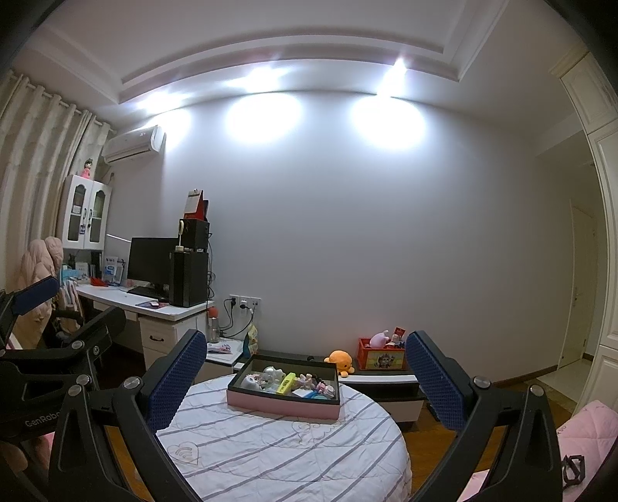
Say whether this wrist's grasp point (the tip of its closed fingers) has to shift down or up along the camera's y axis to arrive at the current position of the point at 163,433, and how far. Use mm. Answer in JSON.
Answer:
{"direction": "down", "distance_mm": 307}

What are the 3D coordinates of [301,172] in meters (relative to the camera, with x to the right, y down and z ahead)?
(-0.019, -0.677, 1.657)

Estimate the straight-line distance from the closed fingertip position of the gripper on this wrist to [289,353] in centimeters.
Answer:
164.3

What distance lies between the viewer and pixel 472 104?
1364mm

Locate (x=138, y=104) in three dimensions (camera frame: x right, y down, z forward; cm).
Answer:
(-168.5, -162.5, 154.4)

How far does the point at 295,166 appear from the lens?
1662 millimetres

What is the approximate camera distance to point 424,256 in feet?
5.188

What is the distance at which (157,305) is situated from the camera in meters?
1.271

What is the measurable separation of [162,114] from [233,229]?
1.658 metres

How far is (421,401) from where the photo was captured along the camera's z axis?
1.188m

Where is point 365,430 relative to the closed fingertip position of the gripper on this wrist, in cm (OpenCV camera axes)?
(13.6, 33.5, 29.8)

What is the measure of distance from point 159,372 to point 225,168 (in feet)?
6.265

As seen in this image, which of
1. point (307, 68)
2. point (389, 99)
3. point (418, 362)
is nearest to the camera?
point (418, 362)

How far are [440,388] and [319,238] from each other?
1.581m

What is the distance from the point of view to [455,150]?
1553 millimetres

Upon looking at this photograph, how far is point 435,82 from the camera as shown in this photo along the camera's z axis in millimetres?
1273

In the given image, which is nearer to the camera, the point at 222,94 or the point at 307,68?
the point at 307,68

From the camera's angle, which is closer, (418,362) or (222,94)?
(418,362)

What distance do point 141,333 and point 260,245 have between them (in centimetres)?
102.2

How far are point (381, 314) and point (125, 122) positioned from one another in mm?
3329

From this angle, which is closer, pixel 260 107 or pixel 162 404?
pixel 162 404

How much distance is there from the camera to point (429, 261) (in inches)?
62.11

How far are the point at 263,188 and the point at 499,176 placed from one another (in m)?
2.091

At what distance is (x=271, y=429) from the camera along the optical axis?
0.426m

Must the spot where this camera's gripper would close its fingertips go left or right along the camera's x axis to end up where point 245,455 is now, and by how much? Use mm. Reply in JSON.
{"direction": "left", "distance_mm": 111}

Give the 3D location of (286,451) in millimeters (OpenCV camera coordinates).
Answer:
(-35, 363, 357)

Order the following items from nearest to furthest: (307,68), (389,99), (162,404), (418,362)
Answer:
(162,404) → (418,362) → (307,68) → (389,99)
